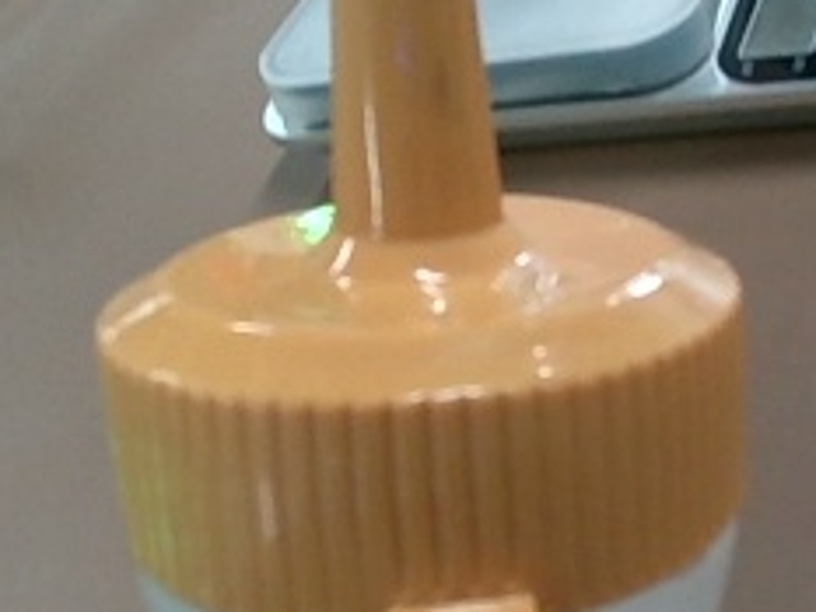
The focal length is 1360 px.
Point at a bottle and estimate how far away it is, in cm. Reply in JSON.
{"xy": [429, 414], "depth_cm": 8.8}
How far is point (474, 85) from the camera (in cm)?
10.2
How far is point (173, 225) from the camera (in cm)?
44.2
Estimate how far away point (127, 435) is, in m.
0.097
